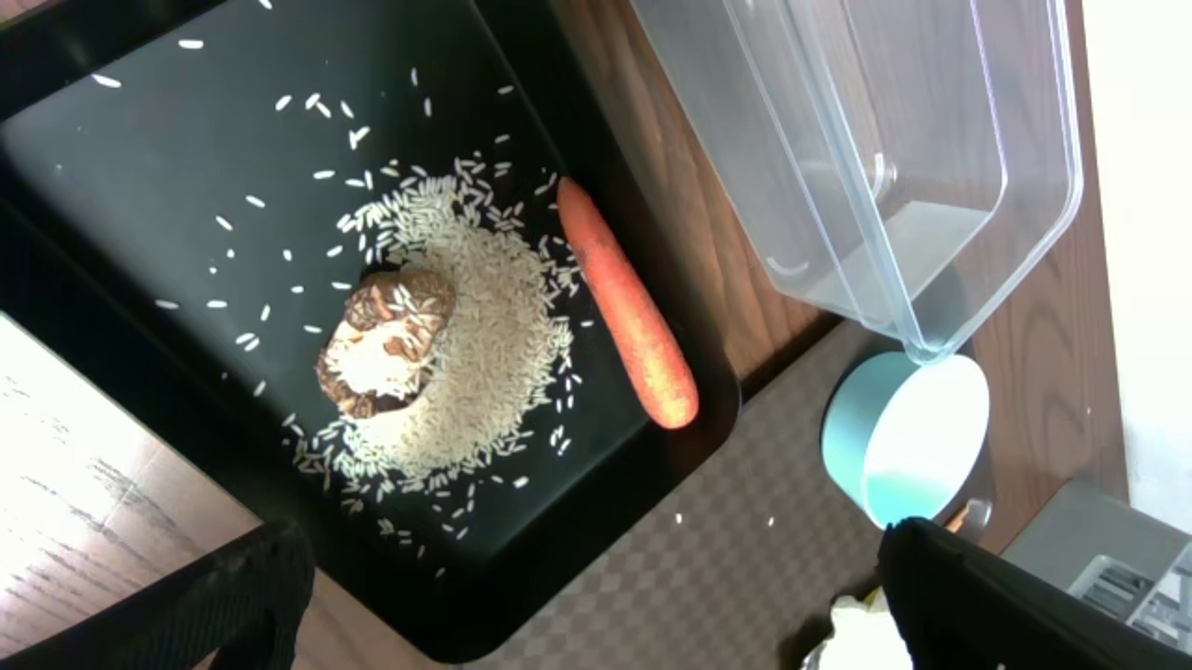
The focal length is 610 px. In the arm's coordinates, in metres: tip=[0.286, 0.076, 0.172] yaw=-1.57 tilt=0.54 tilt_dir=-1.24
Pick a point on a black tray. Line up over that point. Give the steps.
Black tray: at (138, 155)
Where the gripper would land: (393, 320)
Gap right in the picture ≈ -0.072 m
Gap up in the picture ≈ 0.060 m
Picture right, in the arm's axes = (cos(yaw), sin(yaw)) = (cos(-1.57), sin(-1.57)) = (0.001, -1.000)
Picture up, in the arm's axes = (-sin(yaw), cos(yaw)) = (1.000, 0.001)
Move = gap right * picture right + gap up * picture up = -0.072 * (0.001, -1.000) + 0.060 * (1.000, 0.001) = (0.060, 0.072) m
Goal = tip + move = (0.286, 0.076) + (0.060, 0.072) = (0.346, 0.148) m
Length of the move = sqrt(0.060^2 + 0.072^2) = 0.094 m
Lined up before moving (within 0.02 m)? 0.094 >= 0.02, so no
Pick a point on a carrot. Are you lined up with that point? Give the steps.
Carrot: at (647, 347)
Where the gripper would land: (393, 320)
Gap right in the picture ≈ 0.114 m
Gap up in the picture ≈ -0.026 m
Picture right, in the arm's axes = (cos(yaw), sin(yaw)) = (cos(-1.57), sin(-1.57)) = (0.001, -1.000)
Picture up, in the arm's axes = (-sin(yaw), cos(yaw)) = (1.000, 0.001)
Move = gap right * picture right + gap up * picture up = 0.114 * (0.001, -1.000) + (-0.026) * (1.000, 0.001) = (-0.026, -0.114) m
Goal = tip + move = (0.286, 0.076) + (-0.026, -0.114) = (0.260, -0.038) m
Length of the move = sqrt((-0.026)^2 + (-0.114)^2) = 0.117 m
Lined up (within 0.02 m)? 0.117 >= 0.02, so no
